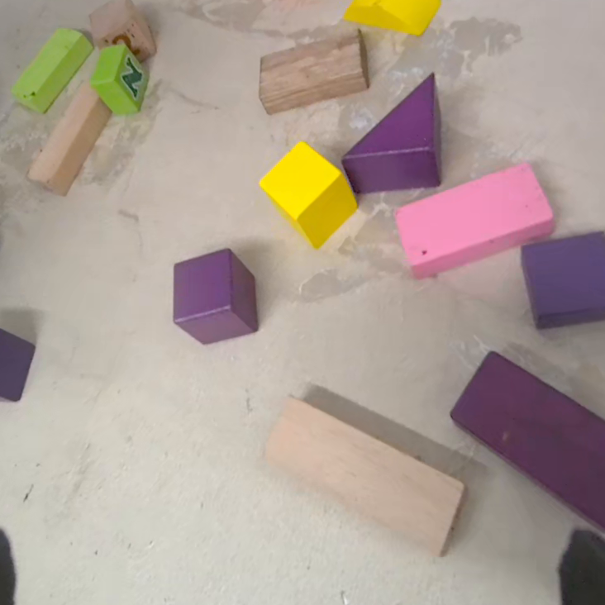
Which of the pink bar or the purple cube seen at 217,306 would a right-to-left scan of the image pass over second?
the purple cube
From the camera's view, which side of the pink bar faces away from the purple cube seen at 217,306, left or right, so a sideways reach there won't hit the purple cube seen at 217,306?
right
